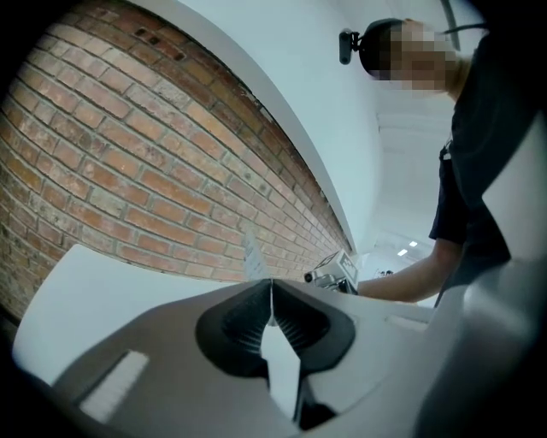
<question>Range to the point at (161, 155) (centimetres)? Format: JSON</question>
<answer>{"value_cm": 26.7}</answer>
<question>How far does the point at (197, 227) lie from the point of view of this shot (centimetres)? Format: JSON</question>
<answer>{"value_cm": 39.6}</answer>
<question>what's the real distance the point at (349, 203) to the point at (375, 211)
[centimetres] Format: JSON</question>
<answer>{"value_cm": 213.6}</answer>
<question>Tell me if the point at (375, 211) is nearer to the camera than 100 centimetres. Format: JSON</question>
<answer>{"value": false}</answer>
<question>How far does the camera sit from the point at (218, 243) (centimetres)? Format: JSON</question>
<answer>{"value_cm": 46.5}</answer>
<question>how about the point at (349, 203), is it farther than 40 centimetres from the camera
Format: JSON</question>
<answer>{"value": true}</answer>
